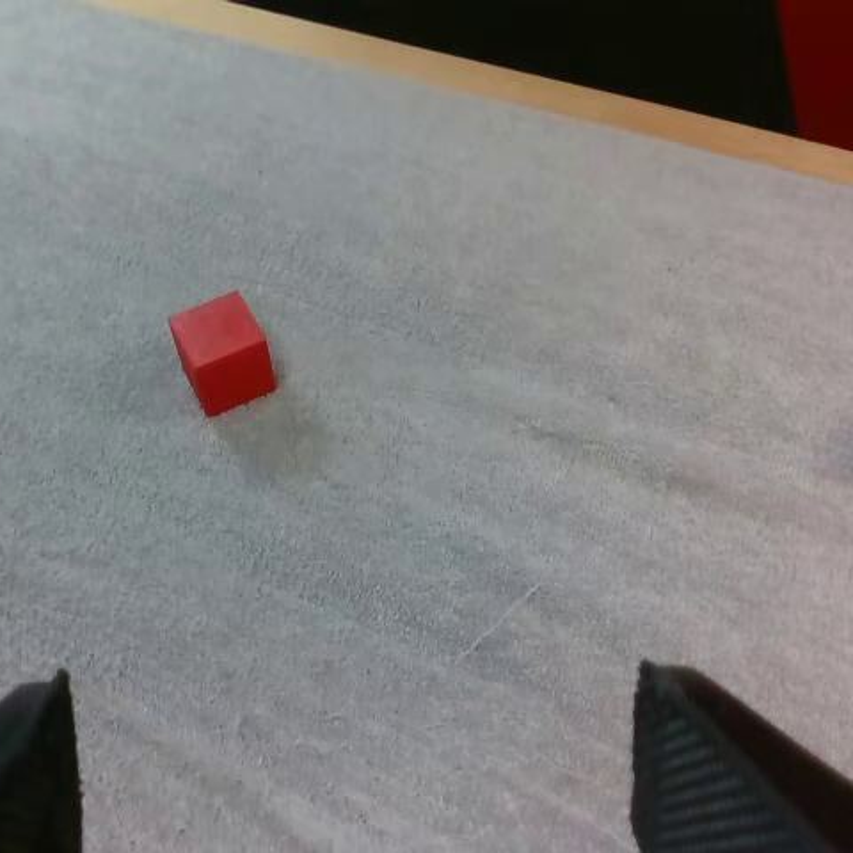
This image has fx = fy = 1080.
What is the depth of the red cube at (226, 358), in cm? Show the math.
Actual size ≈ 5.3 cm
Opposite edges: (204, 302), (244, 401)
Size in the image = √((244 − 204)² + (401 − 302)²) = 107 px
Depth = focal length × actual size / size in the image = 1080 × 5.3 / 107 = 53.5 cm
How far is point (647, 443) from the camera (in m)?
0.51
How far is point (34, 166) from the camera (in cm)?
69.0
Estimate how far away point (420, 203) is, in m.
0.63
